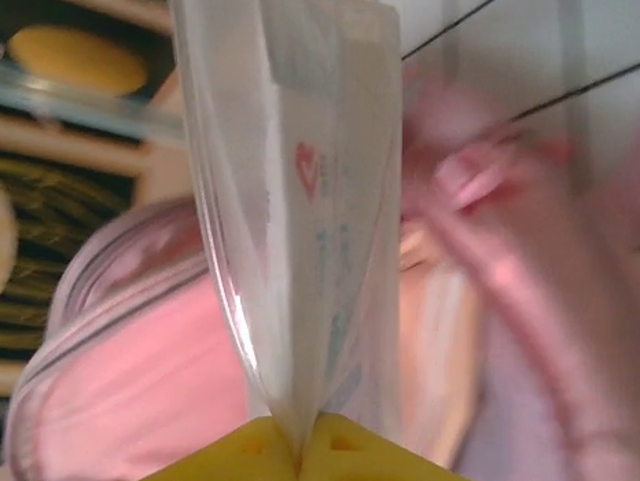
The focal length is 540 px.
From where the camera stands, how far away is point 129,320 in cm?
24.4

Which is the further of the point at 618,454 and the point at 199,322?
the point at 199,322

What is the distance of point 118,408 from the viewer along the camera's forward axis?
0.265m

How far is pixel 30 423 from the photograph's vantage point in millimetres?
253

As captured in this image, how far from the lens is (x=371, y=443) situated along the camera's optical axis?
7.9cm

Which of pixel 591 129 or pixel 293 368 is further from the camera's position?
pixel 591 129

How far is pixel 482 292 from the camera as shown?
0.279 meters

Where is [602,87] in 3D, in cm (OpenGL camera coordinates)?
(16.3, 8.8, -32.4)

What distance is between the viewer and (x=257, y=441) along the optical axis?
0.080 meters

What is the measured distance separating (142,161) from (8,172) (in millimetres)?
199

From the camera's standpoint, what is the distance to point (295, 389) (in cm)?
9.1

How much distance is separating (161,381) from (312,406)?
195mm

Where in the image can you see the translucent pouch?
(312, 187)

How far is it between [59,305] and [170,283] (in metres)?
0.062

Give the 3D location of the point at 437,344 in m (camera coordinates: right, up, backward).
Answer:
(0.063, -0.056, -0.298)

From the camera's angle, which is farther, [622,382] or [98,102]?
[98,102]

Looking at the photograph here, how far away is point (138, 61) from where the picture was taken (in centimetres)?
72.4

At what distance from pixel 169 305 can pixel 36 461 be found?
110mm
